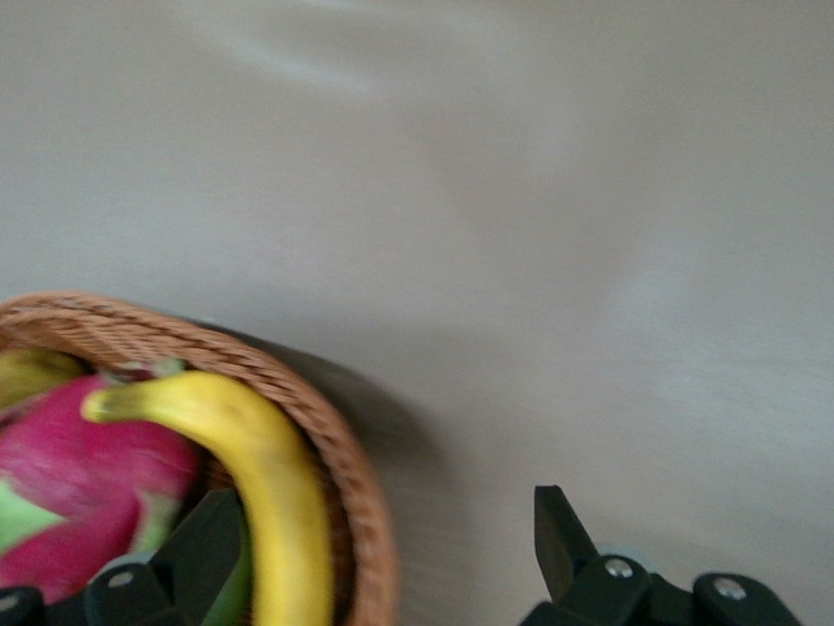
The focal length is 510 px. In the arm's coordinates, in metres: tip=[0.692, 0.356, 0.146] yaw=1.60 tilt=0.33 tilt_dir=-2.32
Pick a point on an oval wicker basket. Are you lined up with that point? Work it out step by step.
Oval wicker basket: at (108, 331)
Where the gripper would land: (457, 439)
Gap right in the picture ≈ -0.203 m
Gap up in the picture ≈ 0.068 m
Picture right, in the arm's axes = (cos(yaw), sin(yaw)) = (cos(1.60), sin(1.60)) = (-0.029, 1.000)
Picture up, in the arm's axes = (-sin(yaw), cos(yaw)) = (-1.000, -0.029)
Move = gap right × picture right + gap up × picture up = -0.203 × (-0.029, 1.000) + 0.068 × (-1.000, -0.029) = (-0.062, -0.205) m
Target = tip + move = (0.692, 0.356) + (-0.062, -0.205) = (0.630, 0.151) m
Distance to move = √((-0.062)² + (-0.205)²) = 0.214 m
Lined up (within 0.02 m)? 0.214 ≥ 0.02, so no
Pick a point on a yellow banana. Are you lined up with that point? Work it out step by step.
Yellow banana: at (30, 371)
Where the gripper would land: (457, 439)
Gap right in the picture ≈ -0.253 m
Gap up in the picture ≈ 0.045 m
Picture right, in the arm's axes = (cos(yaw), sin(yaw)) = (cos(1.60), sin(1.60)) = (-0.029, 1.000)
Picture up, in the arm's axes = (-sin(yaw), cos(yaw)) = (-1.000, -0.029)
Move = gap right × picture right + gap up × picture up = -0.253 × (-0.029, 1.000) + 0.045 × (-1.000, -0.029) = (-0.038, -0.254) m
Target = tip + move = (0.692, 0.356) + (-0.038, -0.254) = (0.654, 0.102) m
Distance to move = √((-0.038)² + (-0.254)²) = 0.257 m
Lined up (within 0.02 m)? 0.257 ≥ 0.02, so no
